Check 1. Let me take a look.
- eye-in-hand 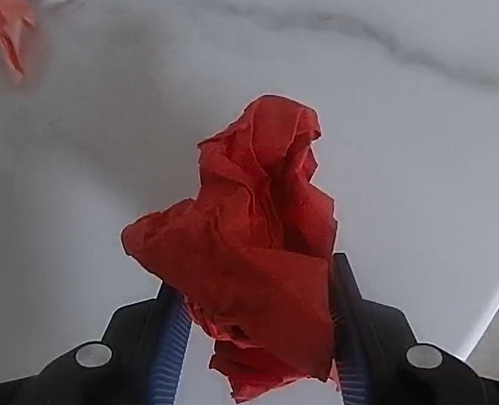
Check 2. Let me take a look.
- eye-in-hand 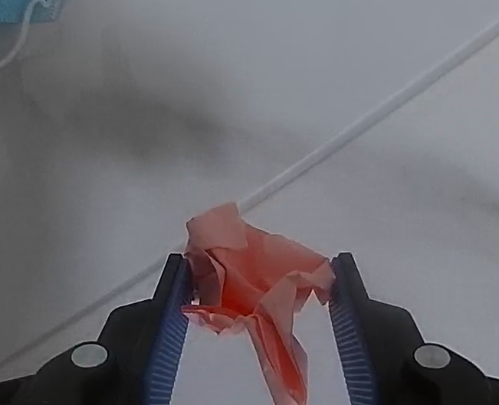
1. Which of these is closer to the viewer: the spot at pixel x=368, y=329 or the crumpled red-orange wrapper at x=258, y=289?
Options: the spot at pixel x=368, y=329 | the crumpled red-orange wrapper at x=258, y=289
the spot at pixel x=368, y=329
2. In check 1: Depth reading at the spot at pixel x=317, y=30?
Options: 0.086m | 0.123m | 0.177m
0.177m
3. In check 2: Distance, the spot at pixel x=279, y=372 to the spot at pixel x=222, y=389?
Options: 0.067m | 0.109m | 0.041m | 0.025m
0.067m
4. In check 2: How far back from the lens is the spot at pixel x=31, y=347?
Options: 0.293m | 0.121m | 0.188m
0.188m
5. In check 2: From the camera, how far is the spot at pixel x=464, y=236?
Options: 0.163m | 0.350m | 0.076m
0.163m
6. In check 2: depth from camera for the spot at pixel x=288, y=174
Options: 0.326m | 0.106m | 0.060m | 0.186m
0.186m
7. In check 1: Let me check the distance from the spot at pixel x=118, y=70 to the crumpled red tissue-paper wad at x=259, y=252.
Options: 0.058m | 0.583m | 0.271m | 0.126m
0.126m
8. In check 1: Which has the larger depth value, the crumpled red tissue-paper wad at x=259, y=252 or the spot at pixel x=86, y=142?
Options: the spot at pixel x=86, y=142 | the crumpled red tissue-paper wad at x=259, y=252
the spot at pixel x=86, y=142
